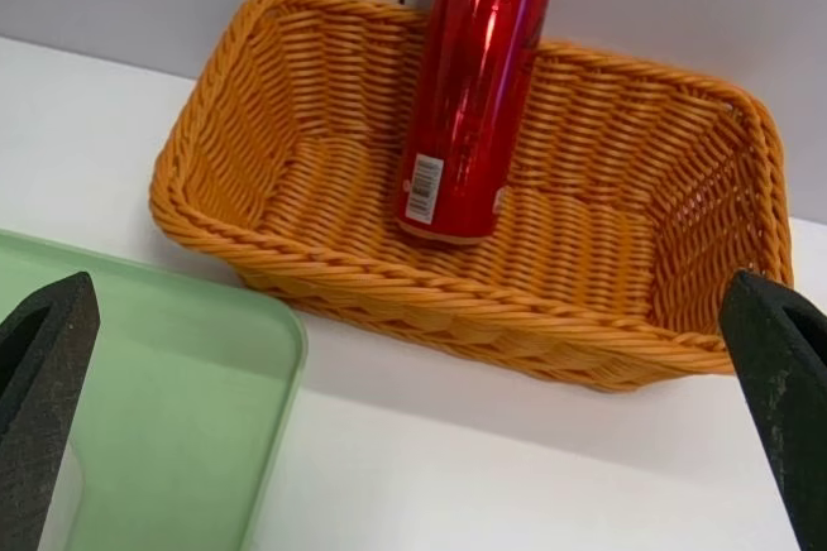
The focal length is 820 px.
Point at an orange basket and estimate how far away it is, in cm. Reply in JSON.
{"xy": [656, 188], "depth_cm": 48.2}
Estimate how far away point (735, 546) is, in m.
0.392
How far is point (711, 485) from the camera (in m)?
0.409
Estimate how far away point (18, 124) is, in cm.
51.4
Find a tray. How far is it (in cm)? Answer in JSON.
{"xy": [152, 406], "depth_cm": 40.7}
